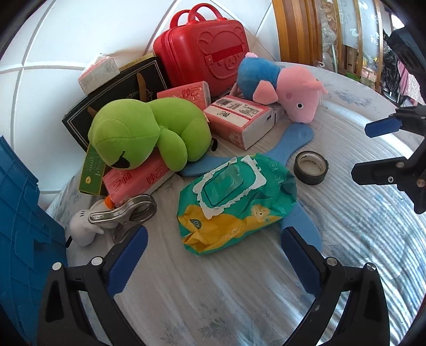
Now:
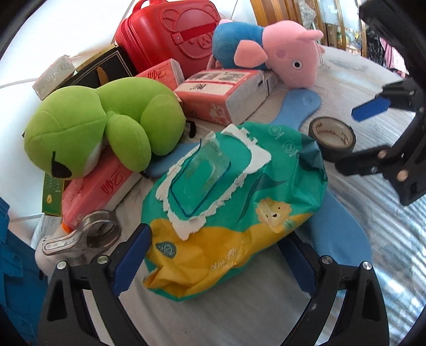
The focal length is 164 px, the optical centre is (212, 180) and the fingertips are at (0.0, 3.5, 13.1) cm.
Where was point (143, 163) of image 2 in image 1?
[181, 166]
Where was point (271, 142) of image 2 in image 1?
[269, 172]
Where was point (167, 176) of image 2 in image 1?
[202, 179]
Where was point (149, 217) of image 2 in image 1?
[185, 202]
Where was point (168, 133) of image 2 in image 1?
[199, 147]
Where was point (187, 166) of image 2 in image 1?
[216, 176]
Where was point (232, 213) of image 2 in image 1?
[239, 208]
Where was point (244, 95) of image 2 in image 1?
[255, 127]
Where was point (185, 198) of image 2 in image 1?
[213, 195]
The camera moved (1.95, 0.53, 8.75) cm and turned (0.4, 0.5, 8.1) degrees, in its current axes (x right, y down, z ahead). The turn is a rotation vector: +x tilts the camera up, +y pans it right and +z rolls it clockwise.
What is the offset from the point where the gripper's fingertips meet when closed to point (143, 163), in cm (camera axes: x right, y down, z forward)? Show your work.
Match in image 1: (181, 166)
Lens distortion: too large to triangulate
Estimated depth ≈ 16.1 cm
Right of the camera ≈ -7.2 cm
Down from the camera ≈ -1.8 cm
Offset = (right, down, depth) − fingertips = (-7.2, -1.8, 16.1) − (0.0, 3.5, 13.1) = (-7.2, -5.3, 3.0) cm
Between the fingers? no
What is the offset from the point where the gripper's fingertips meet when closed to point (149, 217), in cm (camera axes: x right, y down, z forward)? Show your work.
Match in image 1: (185, 202)
Lens distortion: too large to triangulate
Estimated depth ≈ 12.6 cm
Right of the camera ≈ -5.2 cm
Down from the camera ≈ 3.0 cm
Offset = (right, down, depth) − fingertips = (-5.2, 3.0, 12.6) − (0.0, 3.5, 13.1) = (-5.2, -0.5, -0.5) cm
Between the fingers? no
